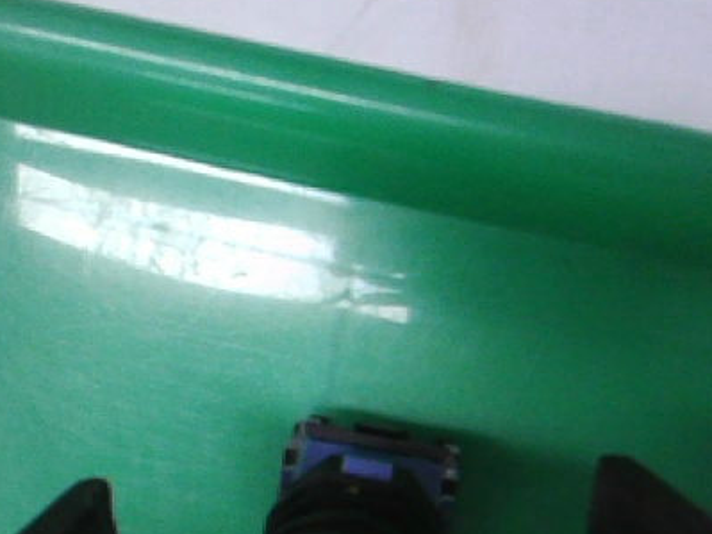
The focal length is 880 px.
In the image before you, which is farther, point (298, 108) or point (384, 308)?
point (384, 308)

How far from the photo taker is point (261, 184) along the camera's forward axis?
0.571 feet

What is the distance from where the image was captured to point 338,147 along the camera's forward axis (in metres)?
0.153

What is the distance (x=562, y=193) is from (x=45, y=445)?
0.115 meters

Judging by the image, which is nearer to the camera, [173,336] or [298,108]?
[298,108]

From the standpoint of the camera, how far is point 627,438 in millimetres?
170

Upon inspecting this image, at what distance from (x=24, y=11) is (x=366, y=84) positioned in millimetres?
60

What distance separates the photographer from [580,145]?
0.141 meters

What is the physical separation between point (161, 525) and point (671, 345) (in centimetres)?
10.8

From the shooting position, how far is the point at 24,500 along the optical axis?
182 mm

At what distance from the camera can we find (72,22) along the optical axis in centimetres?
15.1

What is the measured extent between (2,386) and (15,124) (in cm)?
5.4

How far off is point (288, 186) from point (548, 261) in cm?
5.3

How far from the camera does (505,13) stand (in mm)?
168

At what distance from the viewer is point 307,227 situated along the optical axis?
0.174m

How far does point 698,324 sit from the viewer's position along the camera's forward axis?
0.168 metres

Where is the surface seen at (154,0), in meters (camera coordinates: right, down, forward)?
(-0.040, -0.052, 0.175)

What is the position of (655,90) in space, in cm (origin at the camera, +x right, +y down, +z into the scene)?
(5.5, -3.3, 16.5)

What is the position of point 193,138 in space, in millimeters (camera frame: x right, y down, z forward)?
(-30, -24, 165)

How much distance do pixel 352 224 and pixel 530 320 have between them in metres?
0.040

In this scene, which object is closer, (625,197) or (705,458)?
(625,197)
